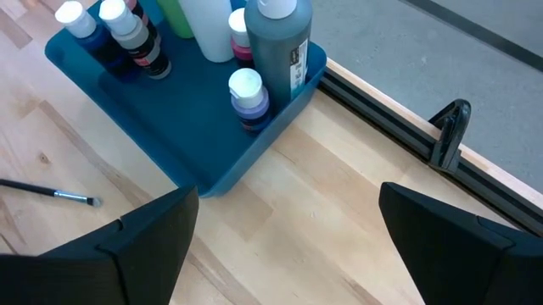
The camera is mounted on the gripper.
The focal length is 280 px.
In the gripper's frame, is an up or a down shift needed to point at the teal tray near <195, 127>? down
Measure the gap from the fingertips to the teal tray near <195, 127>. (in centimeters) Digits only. 24.1
